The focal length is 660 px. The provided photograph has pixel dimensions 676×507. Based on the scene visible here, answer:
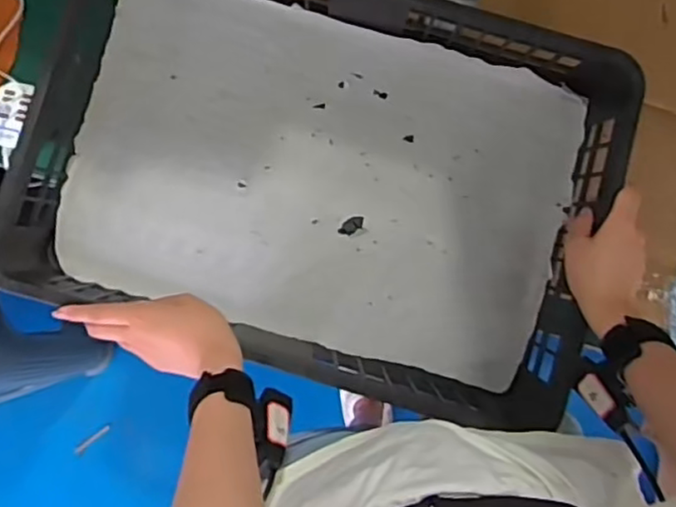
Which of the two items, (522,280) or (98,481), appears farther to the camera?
(98,481)

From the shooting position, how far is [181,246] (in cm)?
75.7

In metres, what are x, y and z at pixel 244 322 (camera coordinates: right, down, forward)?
(-0.105, 0.077, 0.759)

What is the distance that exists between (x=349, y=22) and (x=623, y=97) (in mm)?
310

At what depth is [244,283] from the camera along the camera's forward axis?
760 millimetres

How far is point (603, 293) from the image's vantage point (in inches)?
23.88

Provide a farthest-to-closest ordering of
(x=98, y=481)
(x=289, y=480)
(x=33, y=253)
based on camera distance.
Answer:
1. (x=98, y=481)
2. (x=33, y=253)
3. (x=289, y=480)

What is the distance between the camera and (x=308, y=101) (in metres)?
0.758

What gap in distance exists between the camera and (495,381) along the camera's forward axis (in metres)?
0.762

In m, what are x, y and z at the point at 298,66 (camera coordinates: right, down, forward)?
(-0.046, -0.220, 0.752)

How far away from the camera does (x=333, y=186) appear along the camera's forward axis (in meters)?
0.767

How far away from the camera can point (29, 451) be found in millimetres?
1466

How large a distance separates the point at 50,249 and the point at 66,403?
825 mm

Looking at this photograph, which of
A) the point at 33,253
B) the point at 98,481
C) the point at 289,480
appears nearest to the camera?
the point at 289,480

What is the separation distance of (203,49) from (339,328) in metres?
0.361

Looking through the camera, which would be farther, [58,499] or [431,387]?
[58,499]

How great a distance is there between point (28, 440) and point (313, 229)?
40.92 inches

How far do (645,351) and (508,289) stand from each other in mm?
233

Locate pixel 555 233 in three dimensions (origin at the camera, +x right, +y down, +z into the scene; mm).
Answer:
(245, -24, 741)

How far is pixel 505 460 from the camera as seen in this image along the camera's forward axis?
21.49 inches

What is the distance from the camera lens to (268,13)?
0.743 meters

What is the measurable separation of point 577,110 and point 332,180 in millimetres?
295

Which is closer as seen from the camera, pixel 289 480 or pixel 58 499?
pixel 289 480
